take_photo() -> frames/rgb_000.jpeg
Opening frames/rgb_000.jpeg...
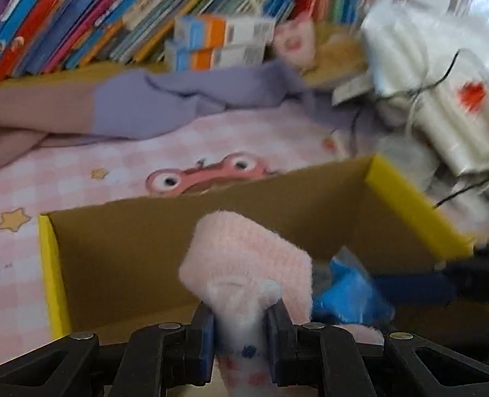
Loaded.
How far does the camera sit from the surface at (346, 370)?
7.5 cm.
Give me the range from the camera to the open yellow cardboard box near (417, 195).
24.8 cm.
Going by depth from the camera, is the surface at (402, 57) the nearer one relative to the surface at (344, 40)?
Yes.
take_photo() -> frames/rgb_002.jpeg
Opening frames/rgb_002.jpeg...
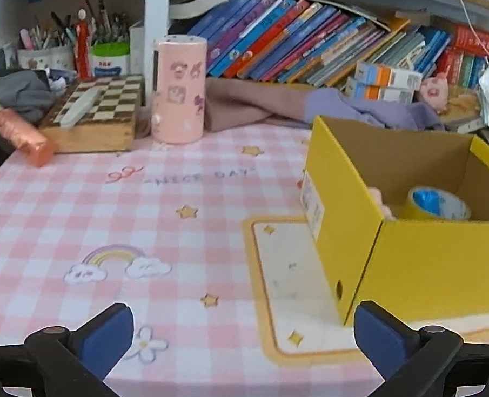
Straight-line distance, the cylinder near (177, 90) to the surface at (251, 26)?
29.0 cm.
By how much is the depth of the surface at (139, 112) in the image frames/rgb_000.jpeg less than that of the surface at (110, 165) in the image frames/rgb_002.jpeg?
7.8 cm.
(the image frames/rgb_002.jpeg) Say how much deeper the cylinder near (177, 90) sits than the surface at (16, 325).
27.2 cm.
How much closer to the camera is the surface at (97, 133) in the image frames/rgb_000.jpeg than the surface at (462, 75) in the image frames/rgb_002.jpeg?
43.1 cm.
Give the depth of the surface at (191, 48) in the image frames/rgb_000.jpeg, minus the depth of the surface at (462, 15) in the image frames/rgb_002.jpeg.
-34.3 cm.
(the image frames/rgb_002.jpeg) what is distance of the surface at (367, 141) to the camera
45.8 cm.
